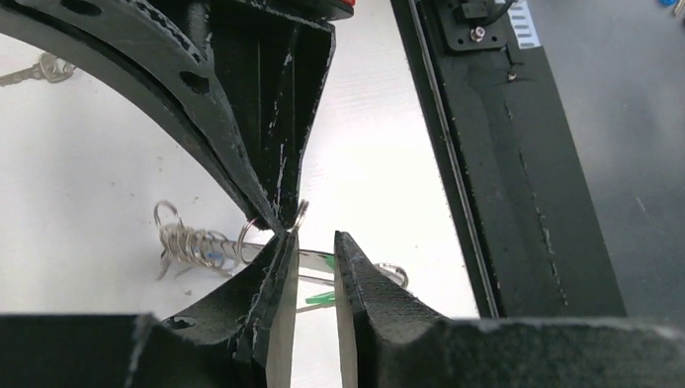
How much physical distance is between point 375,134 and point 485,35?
0.165m

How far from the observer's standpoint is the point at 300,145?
0.171 m

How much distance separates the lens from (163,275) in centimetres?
31.5

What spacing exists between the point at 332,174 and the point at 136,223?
160mm

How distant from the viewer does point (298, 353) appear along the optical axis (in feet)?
1.085

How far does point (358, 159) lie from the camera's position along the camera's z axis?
376mm

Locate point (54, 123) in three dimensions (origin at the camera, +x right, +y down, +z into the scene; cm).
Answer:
(-22.0, -5.4, 31.3)

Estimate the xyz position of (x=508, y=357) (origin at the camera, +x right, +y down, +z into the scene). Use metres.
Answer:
(0.012, 0.012, 0.032)

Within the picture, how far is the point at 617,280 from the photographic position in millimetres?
428

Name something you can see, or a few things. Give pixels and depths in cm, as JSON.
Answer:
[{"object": "green key", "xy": [320, 298], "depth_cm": 34.4}, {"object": "loose silver key", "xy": [34, 71], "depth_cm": 31.5}]

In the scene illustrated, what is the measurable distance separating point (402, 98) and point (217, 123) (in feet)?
0.974

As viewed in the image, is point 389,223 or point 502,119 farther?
point 502,119

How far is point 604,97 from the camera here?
47.3cm

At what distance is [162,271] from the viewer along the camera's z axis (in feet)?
1.033

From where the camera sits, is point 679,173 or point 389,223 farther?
point 679,173

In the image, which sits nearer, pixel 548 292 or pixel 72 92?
pixel 72 92

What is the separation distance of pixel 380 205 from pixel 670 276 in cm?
31.7

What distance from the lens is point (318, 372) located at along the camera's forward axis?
33.3 centimetres
